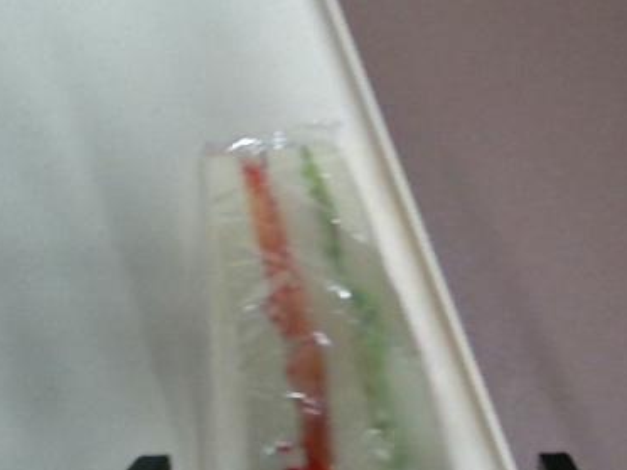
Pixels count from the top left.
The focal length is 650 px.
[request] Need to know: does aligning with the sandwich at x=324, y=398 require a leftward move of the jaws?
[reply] yes
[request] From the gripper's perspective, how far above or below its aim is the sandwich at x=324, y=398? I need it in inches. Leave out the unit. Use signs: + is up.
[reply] +0.1
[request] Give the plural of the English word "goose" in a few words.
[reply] The plural is "geese"
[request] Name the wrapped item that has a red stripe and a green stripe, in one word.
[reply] Sandwich
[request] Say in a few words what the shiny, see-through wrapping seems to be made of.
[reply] Thin clear plastic film
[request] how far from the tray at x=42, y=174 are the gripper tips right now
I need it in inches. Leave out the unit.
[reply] 6.3
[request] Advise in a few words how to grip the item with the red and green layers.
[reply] Gently, without squashing it
